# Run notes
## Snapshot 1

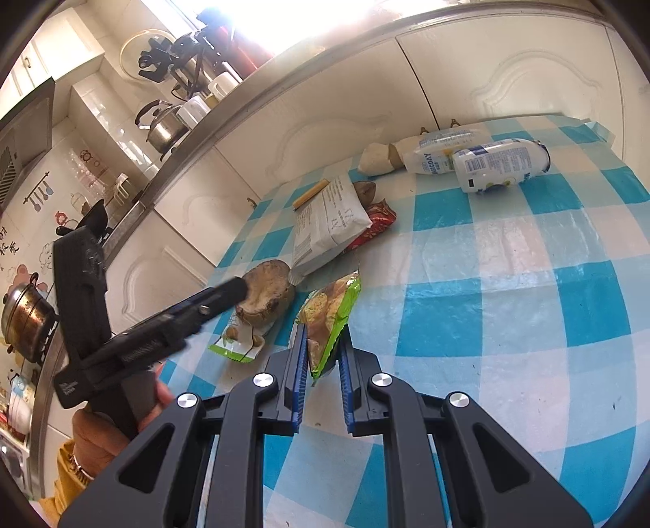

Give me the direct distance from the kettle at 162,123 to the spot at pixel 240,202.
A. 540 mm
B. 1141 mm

A

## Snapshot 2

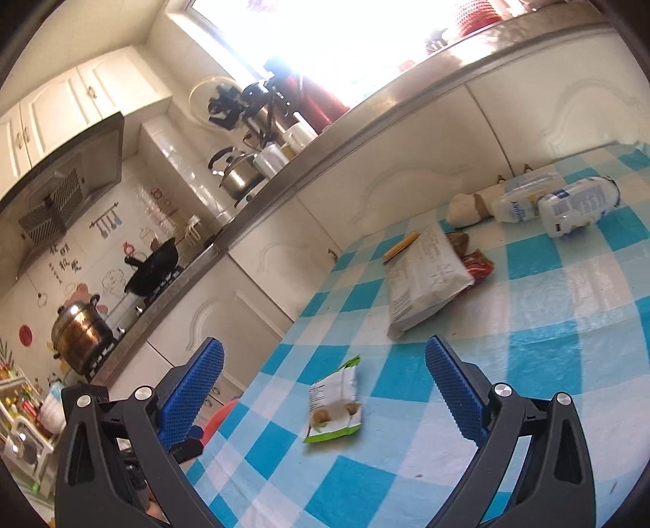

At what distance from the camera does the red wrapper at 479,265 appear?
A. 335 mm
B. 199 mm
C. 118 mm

B

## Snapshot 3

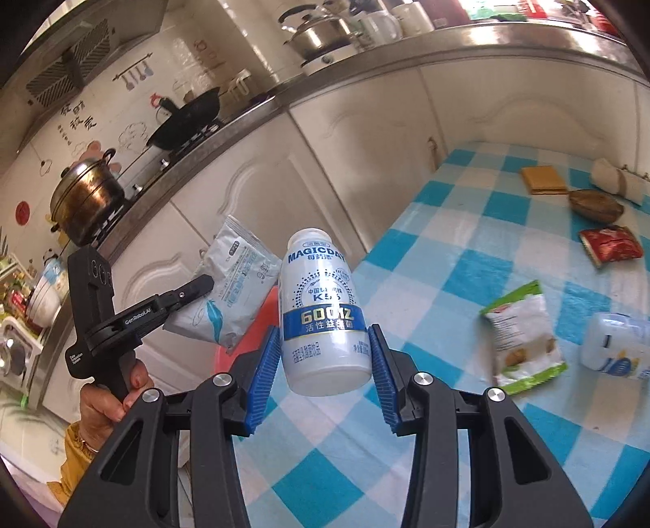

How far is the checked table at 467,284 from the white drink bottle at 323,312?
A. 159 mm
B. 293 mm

A

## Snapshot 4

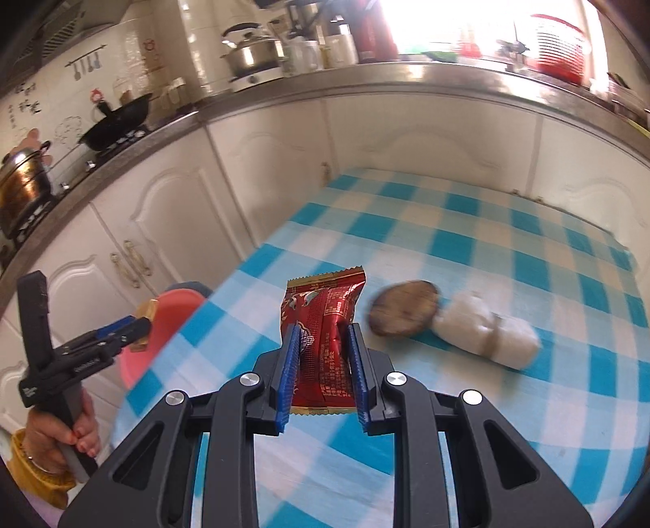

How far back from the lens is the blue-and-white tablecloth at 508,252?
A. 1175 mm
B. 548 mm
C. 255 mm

C

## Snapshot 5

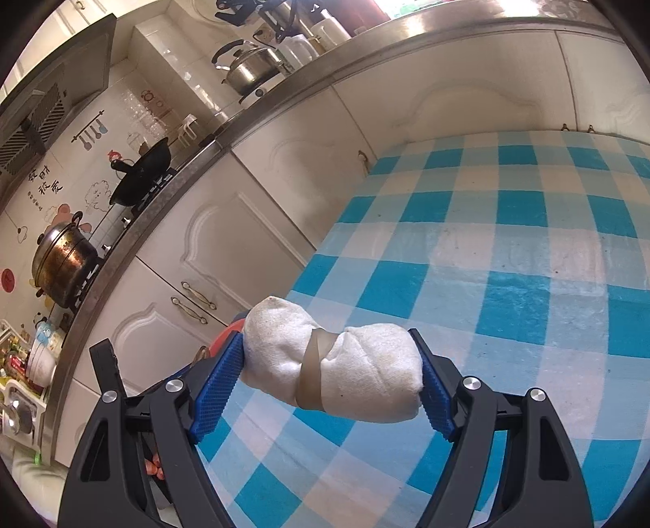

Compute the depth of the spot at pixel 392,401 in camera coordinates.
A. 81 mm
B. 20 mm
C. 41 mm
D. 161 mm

A

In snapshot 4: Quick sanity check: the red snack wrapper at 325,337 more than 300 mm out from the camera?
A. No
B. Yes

A

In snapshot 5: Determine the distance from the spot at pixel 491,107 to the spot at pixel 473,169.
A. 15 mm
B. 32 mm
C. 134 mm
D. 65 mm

C

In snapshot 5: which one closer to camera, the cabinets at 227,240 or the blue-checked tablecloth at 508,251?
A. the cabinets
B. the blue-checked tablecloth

B

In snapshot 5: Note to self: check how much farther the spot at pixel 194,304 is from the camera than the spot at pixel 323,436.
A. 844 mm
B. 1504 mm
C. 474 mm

C

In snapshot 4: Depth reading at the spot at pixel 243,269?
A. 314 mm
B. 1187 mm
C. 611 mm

A

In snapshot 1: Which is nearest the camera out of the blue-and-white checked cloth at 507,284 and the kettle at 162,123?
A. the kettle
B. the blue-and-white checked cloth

B

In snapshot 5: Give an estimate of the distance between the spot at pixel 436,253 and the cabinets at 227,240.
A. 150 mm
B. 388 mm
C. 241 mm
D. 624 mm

D

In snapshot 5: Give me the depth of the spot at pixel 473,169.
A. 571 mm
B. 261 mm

B

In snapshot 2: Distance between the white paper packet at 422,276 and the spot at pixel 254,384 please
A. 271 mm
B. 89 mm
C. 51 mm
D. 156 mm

A

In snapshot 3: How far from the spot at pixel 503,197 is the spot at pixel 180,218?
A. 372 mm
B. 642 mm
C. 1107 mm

B

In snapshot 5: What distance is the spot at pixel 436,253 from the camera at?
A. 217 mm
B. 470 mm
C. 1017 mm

A

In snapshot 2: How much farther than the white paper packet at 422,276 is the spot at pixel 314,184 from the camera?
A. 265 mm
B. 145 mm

A

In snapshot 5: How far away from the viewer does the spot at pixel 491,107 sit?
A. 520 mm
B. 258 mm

B

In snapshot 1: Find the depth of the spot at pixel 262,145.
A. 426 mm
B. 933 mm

A

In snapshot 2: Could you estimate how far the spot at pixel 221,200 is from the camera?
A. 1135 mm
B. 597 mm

A

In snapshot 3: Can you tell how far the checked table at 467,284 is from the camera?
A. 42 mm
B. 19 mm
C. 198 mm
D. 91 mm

C

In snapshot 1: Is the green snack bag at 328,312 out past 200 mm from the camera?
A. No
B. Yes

A

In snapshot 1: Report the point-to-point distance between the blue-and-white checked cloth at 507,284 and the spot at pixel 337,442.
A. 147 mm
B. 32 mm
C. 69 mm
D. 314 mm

A

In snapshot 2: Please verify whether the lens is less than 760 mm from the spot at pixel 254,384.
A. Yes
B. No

A

